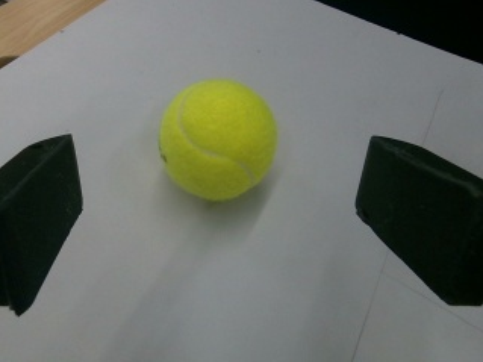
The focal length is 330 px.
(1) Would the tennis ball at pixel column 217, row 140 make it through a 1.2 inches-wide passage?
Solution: no
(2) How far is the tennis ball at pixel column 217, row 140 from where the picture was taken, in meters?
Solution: The depth is 0.158 meters.
